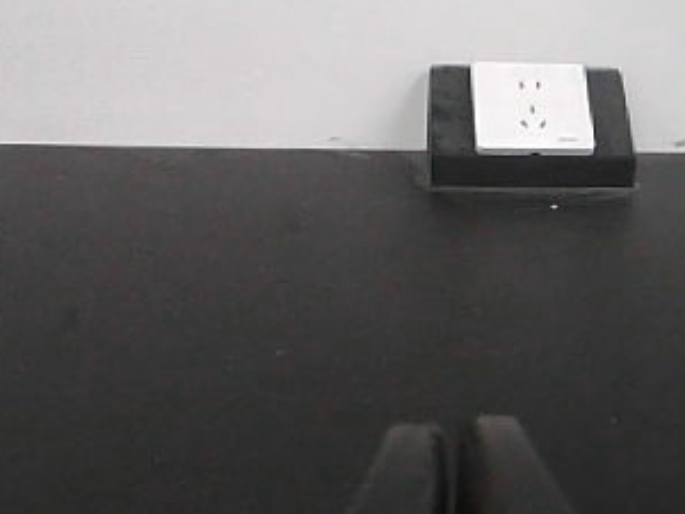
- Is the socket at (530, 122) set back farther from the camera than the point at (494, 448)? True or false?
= True.
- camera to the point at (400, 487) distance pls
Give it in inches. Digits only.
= 4.0
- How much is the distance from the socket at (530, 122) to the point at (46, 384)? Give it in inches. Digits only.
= 15.9
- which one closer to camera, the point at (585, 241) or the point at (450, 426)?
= point at (450, 426)
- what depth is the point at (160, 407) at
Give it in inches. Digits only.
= 20.4
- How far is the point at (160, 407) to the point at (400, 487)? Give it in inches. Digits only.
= 16.9
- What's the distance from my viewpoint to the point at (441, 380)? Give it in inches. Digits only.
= 21.1
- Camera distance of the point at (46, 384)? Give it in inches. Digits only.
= 21.2
